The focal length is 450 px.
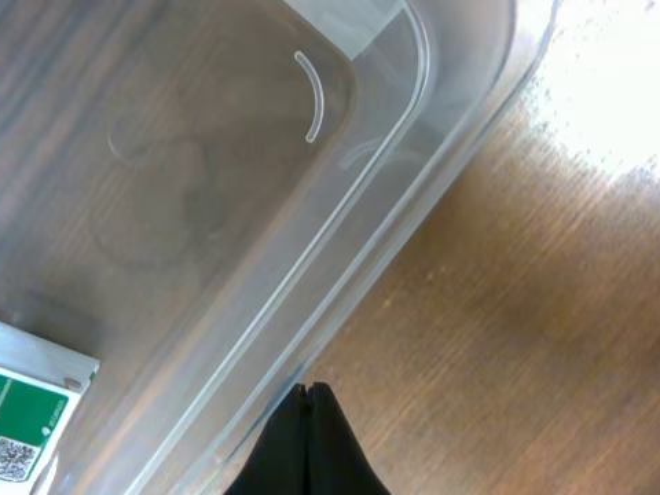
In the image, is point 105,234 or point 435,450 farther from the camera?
point 435,450

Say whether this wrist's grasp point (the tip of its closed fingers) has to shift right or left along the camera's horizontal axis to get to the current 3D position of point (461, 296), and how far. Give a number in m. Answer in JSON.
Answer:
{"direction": "right", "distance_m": 0.059}

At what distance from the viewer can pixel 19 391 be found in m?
0.14

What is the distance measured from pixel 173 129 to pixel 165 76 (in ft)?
0.06

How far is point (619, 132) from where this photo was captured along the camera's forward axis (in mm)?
179

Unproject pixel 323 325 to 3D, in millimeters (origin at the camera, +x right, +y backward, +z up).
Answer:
(-3, -182, -32)

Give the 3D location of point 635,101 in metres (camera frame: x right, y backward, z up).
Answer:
(0.119, -0.178, 0.057)

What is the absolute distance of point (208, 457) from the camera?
0.19 meters

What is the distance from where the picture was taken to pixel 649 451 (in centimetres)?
21.5

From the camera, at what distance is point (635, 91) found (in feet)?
0.58

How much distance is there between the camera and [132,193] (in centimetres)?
16.2

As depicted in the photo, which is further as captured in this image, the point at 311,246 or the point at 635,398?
the point at 635,398

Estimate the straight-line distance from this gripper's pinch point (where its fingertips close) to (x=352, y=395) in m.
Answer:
0.10

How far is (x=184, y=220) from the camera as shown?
167mm

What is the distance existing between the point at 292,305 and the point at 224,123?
0.245ft

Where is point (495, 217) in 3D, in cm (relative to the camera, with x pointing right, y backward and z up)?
(6.6, -18.1, 1.2)

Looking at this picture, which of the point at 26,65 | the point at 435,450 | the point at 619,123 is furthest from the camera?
the point at 435,450

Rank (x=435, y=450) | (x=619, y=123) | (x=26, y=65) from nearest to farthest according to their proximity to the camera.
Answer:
(x=26, y=65) < (x=619, y=123) < (x=435, y=450)

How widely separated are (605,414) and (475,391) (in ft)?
0.21

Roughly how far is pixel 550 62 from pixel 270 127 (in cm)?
10.8

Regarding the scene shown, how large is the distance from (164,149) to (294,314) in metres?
0.08

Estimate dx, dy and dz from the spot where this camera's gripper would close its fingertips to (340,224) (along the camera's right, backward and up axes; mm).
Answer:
(9, -79, 43)

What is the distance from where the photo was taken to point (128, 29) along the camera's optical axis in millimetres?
150

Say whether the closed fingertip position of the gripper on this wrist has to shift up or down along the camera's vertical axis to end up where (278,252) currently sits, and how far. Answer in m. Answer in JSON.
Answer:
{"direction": "up", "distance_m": 0.032}

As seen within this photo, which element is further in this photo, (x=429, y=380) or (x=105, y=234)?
(x=429, y=380)

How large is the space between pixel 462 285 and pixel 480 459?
0.279 feet

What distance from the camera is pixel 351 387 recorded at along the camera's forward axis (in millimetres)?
190
